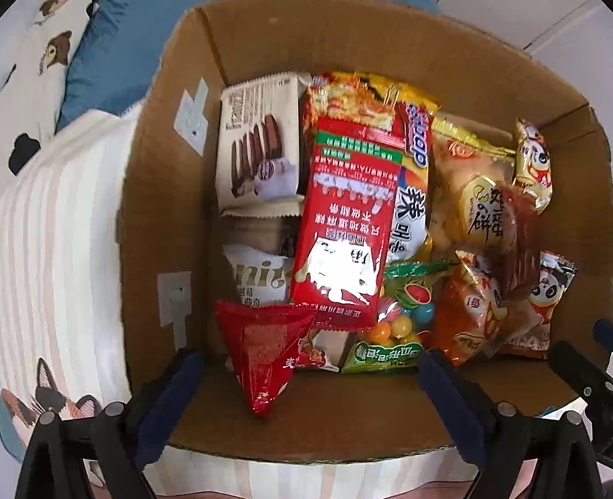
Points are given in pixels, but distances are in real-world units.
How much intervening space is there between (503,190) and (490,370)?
0.461 ft

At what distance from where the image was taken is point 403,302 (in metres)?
0.176

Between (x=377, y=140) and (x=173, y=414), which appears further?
(x=377, y=140)

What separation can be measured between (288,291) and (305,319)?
0.078 feet

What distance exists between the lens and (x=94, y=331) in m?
0.168

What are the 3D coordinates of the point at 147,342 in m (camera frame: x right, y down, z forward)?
(-0.081, 0.045, 0.117)

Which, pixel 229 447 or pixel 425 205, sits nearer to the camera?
pixel 229 447

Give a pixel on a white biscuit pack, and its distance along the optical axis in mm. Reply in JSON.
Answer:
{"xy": [259, 144], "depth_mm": 176}

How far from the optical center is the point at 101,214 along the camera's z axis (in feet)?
0.561

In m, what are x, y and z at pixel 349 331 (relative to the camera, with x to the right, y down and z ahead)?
(0.028, 0.053, 0.172)

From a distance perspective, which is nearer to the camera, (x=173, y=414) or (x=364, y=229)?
(x=173, y=414)

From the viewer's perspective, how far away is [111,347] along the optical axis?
0.172 m

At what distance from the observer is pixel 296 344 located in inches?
5.73

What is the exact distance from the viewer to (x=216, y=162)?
0.204 meters

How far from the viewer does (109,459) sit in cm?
4.1

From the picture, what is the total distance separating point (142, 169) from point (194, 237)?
2.71 inches

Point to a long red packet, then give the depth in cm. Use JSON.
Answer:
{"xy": [347, 216], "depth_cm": 16.5}

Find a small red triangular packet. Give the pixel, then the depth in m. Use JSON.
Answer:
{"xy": [261, 356], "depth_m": 0.138}

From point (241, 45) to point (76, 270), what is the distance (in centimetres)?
21.2

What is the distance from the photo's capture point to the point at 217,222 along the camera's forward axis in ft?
0.653

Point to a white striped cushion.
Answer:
(49,243)

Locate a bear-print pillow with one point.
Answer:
[49,31]

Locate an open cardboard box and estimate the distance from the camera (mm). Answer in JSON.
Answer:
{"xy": [162, 212], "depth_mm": 138}
